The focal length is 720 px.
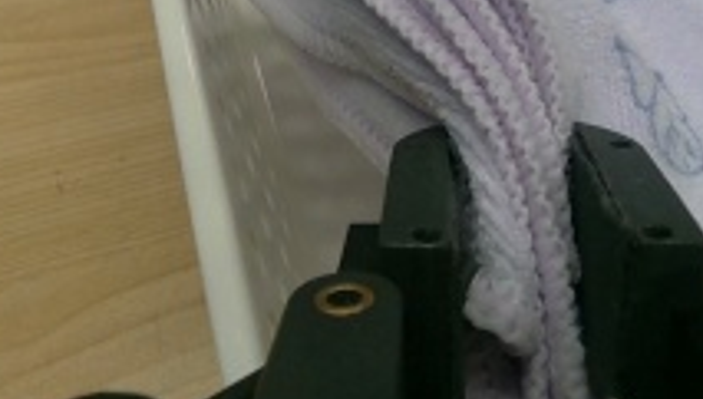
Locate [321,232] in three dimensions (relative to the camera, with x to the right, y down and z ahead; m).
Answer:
(-0.007, 0.009, 0.200)

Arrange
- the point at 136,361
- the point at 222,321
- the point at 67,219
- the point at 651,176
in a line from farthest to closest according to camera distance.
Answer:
the point at 67,219 → the point at 136,361 → the point at 222,321 → the point at 651,176

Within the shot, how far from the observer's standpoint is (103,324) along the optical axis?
19.9cm

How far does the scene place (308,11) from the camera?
0.104m

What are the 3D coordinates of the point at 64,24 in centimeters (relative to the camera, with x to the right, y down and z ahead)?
(-9.7, -6.0, 25.4)

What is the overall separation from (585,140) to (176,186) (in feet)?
0.488

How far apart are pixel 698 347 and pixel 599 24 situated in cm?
6.9

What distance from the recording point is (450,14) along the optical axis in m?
0.093

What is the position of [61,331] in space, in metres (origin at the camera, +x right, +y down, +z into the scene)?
(-0.075, 0.034, 0.200)

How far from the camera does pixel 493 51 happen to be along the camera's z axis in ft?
0.313

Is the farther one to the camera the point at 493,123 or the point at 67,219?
the point at 67,219

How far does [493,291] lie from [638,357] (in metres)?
0.019

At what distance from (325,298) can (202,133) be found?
5.8 cm

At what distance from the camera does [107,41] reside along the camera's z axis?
0.815 feet

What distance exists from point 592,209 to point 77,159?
179mm

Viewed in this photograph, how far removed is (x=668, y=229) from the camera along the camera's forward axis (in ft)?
0.244

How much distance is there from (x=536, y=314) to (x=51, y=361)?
14.8 centimetres

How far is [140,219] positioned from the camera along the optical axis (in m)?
0.213

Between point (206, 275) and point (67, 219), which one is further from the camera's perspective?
point (67, 219)

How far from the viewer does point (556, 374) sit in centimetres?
8.9

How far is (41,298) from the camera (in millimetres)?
205

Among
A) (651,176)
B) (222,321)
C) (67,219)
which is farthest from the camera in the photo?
(67,219)

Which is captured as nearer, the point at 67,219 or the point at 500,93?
the point at 500,93
